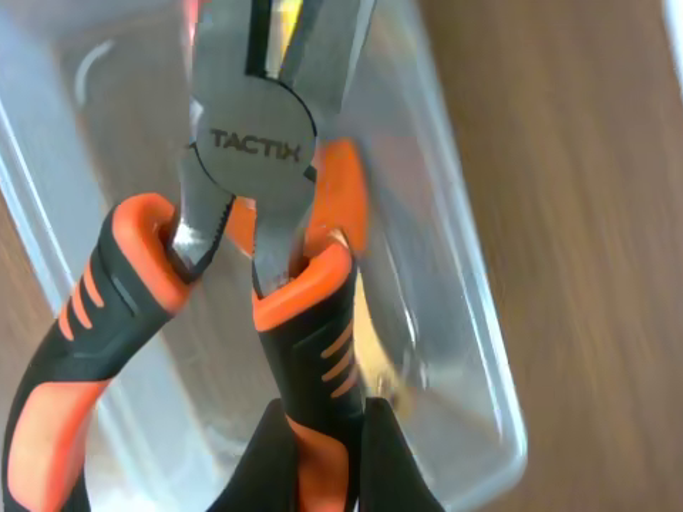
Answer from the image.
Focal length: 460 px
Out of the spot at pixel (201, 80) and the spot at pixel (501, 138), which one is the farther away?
Farther: the spot at pixel (501, 138)

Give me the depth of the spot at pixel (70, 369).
I'd estimate 8 centimetres.

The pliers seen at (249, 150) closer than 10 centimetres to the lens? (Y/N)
Y

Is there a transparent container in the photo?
Yes, a transparent container is visible.

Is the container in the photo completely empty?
No, there are objects inside the container.

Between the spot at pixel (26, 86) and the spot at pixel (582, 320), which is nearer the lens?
The spot at pixel (26, 86) is closer to the camera.

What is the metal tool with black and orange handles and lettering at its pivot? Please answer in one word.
Pliers

